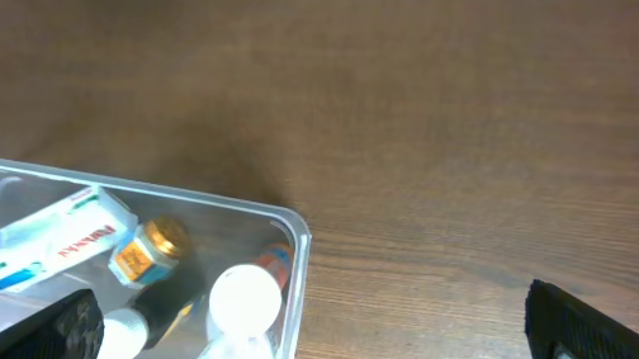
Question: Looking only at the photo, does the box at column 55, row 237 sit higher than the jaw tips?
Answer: Yes.

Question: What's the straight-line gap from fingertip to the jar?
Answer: 24.3 centimeters.

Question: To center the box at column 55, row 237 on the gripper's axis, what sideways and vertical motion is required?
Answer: 18.5 centimeters left, 11.1 centimeters down.

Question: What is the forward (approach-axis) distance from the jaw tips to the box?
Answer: 18.6 centimeters.

